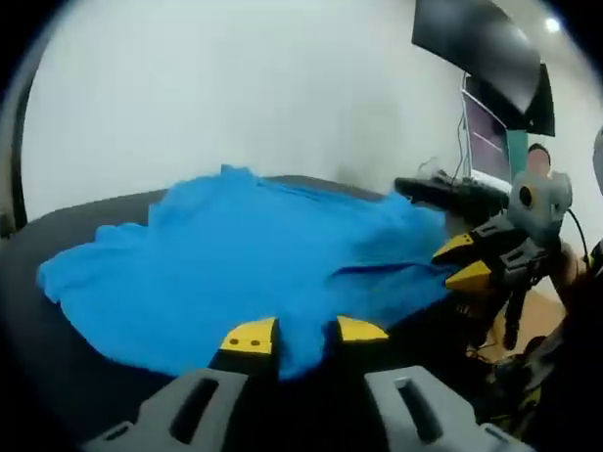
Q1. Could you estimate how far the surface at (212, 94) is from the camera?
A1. 523 millimetres

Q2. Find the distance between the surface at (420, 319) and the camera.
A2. 140 millimetres

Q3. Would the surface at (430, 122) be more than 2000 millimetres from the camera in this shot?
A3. Nope

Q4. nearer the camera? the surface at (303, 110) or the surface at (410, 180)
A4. The surface at (303, 110)

